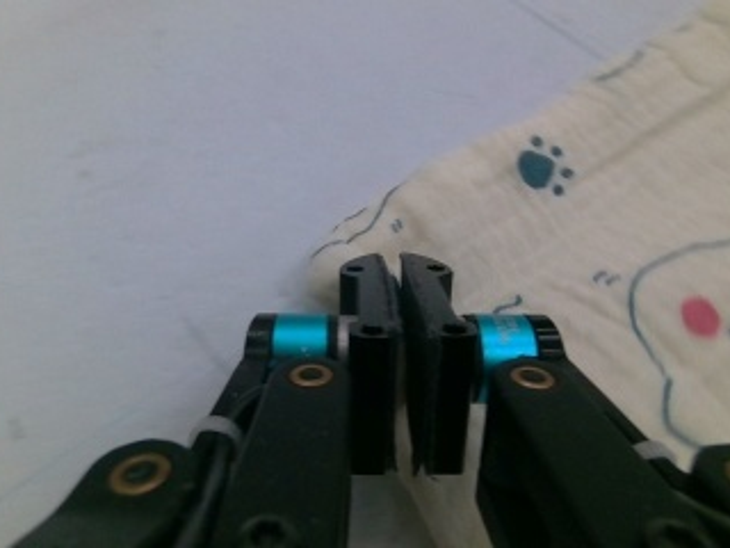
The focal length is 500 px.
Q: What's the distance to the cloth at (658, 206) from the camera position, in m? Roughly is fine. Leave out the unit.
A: 0.11
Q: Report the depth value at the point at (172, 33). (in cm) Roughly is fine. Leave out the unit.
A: 18
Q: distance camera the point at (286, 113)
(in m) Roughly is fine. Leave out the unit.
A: 0.15
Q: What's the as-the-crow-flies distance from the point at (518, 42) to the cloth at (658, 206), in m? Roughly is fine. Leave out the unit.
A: 0.08
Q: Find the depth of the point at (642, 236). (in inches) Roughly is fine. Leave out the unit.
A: 4
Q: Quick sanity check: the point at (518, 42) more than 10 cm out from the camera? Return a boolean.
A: true
